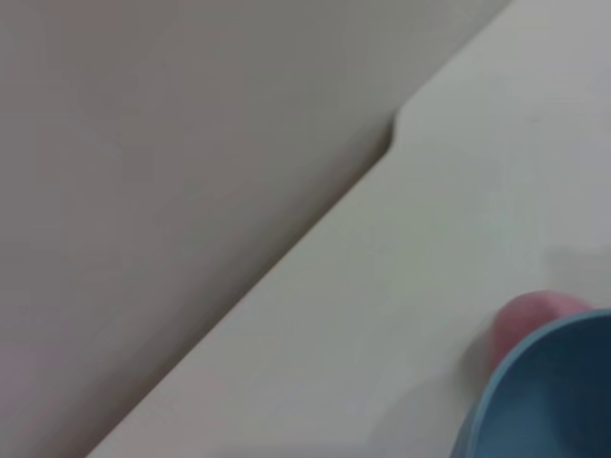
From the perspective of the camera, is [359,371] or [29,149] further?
[359,371]

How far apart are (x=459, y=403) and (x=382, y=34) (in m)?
0.260

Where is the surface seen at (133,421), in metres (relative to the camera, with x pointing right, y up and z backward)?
(-0.096, -0.111, -0.341)

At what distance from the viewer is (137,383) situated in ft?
1.248

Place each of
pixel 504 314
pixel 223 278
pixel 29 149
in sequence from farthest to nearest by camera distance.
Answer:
1. pixel 223 278
2. pixel 504 314
3. pixel 29 149

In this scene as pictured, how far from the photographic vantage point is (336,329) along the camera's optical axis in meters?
0.357

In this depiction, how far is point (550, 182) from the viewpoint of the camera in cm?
40.4

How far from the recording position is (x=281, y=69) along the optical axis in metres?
0.356

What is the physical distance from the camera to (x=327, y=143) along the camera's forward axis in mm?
430

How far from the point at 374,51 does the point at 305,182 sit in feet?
0.353

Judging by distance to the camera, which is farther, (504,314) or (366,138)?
(366,138)

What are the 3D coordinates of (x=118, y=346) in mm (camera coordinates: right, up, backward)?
(-109, -70, -355)

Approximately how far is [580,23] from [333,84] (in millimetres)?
267

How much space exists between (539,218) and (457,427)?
0.157 m

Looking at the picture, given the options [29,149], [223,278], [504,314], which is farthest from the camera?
[223,278]

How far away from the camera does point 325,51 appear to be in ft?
1.249

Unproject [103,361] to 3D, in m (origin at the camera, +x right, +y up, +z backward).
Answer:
(-0.117, -0.078, -0.350)

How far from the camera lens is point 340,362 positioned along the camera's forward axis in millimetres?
342

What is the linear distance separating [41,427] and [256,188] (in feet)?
0.629

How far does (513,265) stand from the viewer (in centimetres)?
36.5

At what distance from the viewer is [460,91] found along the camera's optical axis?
1.598 ft

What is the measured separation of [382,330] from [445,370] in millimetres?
43

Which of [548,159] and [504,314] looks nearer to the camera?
[504,314]
